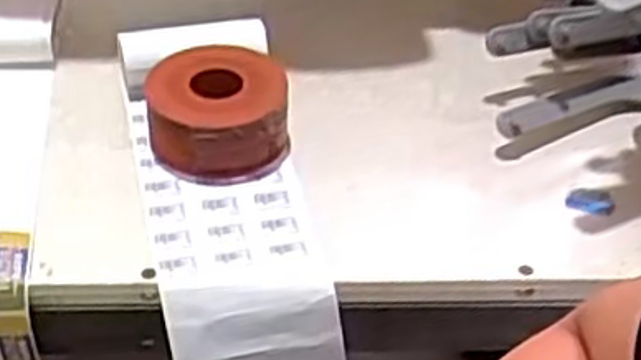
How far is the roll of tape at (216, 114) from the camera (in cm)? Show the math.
Edges: (146, 114), (289, 114)
True size ≈ 10.4 cm
Size in the image = 289 - 146 = 143 px
Focal length ≈ 1060 px
Distance from the camera = focal length · true size / size in the image = 1060 · 10.4 / 143 = 77.1 cm
